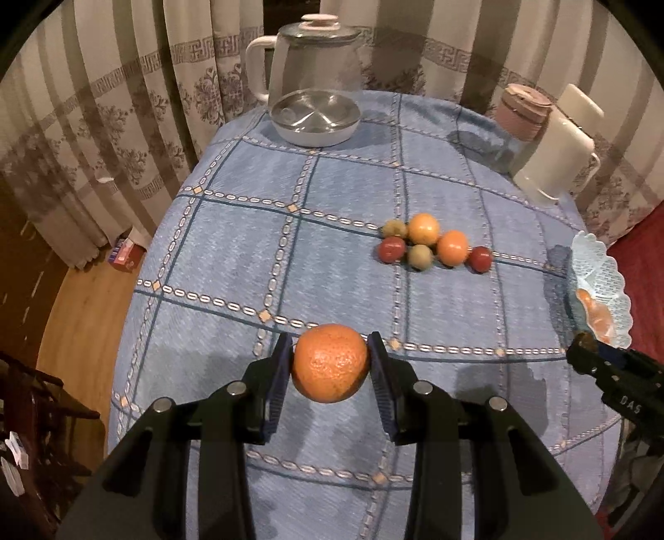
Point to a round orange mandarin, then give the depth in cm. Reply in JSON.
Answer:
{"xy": [330, 362], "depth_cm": 9.4}

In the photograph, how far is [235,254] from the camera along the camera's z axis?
25.6cm

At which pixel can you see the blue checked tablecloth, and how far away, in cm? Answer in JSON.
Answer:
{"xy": [249, 233], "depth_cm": 26.8}

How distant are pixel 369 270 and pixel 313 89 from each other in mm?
317

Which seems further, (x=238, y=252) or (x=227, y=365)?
(x=238, y=252)

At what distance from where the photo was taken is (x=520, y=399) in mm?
199

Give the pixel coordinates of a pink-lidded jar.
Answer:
(525, 112)

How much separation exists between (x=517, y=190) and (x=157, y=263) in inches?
22.49

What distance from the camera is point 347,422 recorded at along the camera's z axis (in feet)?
0.63

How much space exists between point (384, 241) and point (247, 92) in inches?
18.74

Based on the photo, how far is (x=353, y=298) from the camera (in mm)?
250

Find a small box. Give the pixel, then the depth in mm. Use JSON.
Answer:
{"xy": [125, 254], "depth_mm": 984}

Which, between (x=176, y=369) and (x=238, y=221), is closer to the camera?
(x=176, y=369)

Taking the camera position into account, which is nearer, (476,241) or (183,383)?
(183,383)

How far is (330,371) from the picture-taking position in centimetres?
9.3

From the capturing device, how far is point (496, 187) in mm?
350

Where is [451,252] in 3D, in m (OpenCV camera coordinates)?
(0.132, -0.023, 0.257)

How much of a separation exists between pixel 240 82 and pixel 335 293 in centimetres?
49.7

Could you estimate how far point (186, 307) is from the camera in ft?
0.74

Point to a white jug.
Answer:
(556,154)

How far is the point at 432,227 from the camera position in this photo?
0.26 meters

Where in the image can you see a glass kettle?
[316, 83]

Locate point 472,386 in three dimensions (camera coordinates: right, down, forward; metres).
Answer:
(0.143, 0.113, 0.211)
